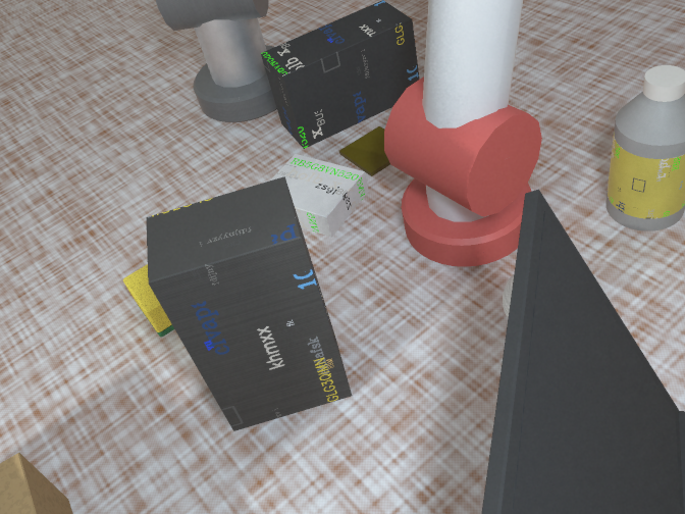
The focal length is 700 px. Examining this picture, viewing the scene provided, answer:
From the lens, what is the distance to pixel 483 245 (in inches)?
23.55

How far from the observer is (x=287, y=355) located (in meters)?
0.499

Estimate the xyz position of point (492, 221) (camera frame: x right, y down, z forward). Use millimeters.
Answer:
(130, -30, 606)

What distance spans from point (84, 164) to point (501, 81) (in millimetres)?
541

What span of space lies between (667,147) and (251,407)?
37.9 cm

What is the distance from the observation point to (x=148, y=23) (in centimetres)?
108.8

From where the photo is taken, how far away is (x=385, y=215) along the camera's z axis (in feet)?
2.256

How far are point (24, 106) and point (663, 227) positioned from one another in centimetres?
83.5

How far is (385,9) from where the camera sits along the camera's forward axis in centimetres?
77.6

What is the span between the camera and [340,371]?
0.526m

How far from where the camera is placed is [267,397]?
0.527m

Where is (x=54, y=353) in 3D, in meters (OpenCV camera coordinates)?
(-0.266, 0.089, 0.642)

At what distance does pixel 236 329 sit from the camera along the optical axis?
0.469 m

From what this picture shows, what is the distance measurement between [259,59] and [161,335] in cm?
37.3

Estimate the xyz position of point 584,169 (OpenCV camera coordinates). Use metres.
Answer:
(0.235, -0.084, 0.680)

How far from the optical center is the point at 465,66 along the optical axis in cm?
51.6

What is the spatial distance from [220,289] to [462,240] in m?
0.242

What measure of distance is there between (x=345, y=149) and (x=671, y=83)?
33.9 centimetres
